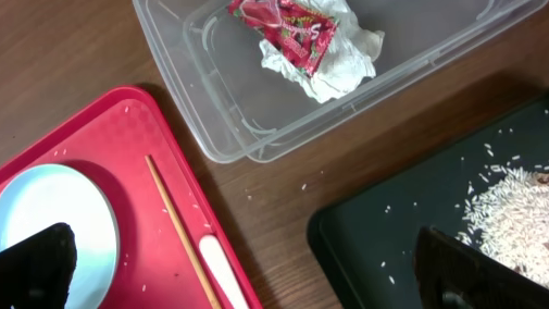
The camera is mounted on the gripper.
Pointing the TCP at the thin wooden stick means moving it in the image down.
To point right at the red wrapper, I need to shift 2 inches right and 0 inches up.
Projected onto the approach axis, the distance from the fingertips to the red serving tray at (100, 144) comes to 12 inches.
Compared with the jaws, the red serving tray is off to the left.
In the gripper's forward direction, the gap from the tips to the thin wooden stick measures 7 inches.
Along the gripper's pointing direction, the red wrapper lies ahead of the fingertips by 10 inches.
Measured against the claw, the thin wooden stick lies left.
